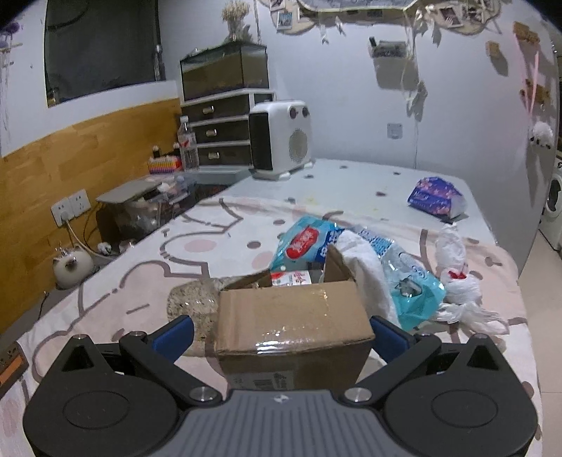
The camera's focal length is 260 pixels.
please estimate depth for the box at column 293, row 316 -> The depth is 13.6 cm.
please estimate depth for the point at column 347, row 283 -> The depth is 15.4 cm.
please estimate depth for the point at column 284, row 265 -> The depth is 32.3 cm.
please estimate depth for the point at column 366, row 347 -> The depth is 12.3 cm.
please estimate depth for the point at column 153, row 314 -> The depth is 32.2 cm.
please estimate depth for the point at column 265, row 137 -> The depth is 67.8 cm.
